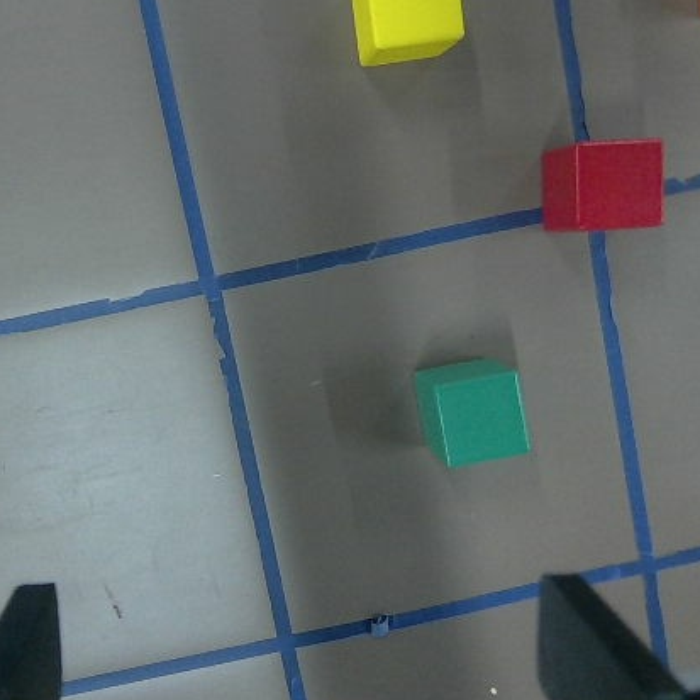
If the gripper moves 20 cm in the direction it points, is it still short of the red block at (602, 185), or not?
yes
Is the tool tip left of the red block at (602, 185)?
yes
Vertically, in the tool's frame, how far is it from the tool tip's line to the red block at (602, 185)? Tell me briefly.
Move 10.0 cm up.
